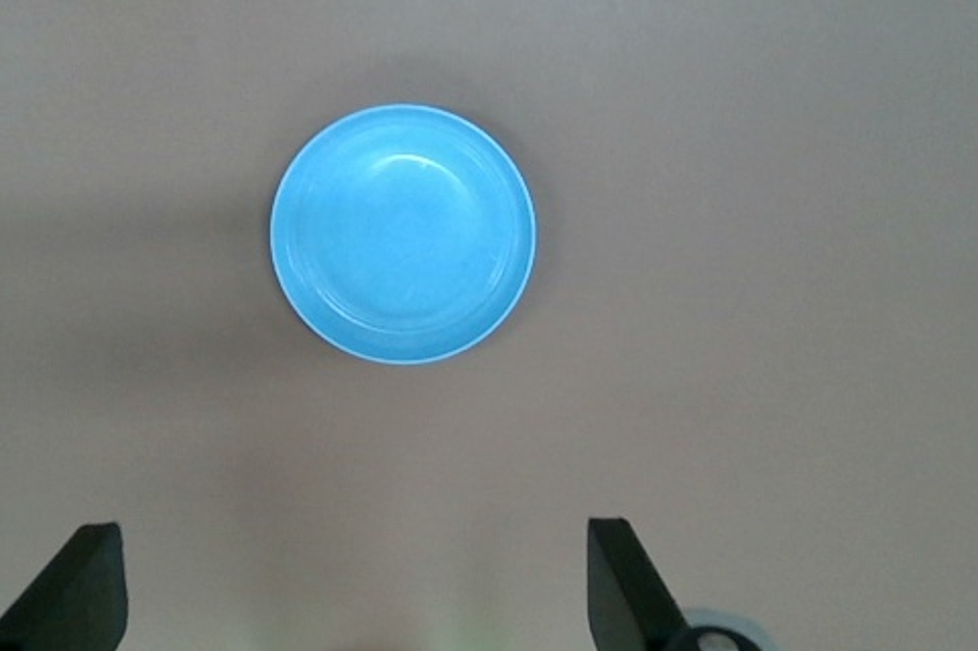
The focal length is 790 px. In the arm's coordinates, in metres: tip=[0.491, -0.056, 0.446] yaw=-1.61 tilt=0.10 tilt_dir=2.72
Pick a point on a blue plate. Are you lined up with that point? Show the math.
Blue plate: pixel (405, 232)
Going straight down, the gripper lands at: (409, 203)
Error right in the image ≈ -0.003 m
Error up in the image ≈ -0.023 m
Image right, in the arm's axes = (cos(yaw), sin(yaw)) = (cos(-1.61), sin(-1.61)) = (-0.039, -0.999)
Image up, in the arm's axes = (-sin(yaw), cos(yaw)) = (0.999, -0.039)
Move = error right * image right + error up * image up = -0.003 * (-0.039, -0.999) + (-0.023) * (0.999, -0.039) = (-0.023, 0.004) m
New position = tip + move = (0.491, -0.056) + (-0.023, 0.004) = (0.468, -0.052) m
Distance to move = sqrt((-0.023)^2 + 0.004^2) = 0.023 m
Lined up (within 0.02 m)? 0.023 >= 0.02, so no
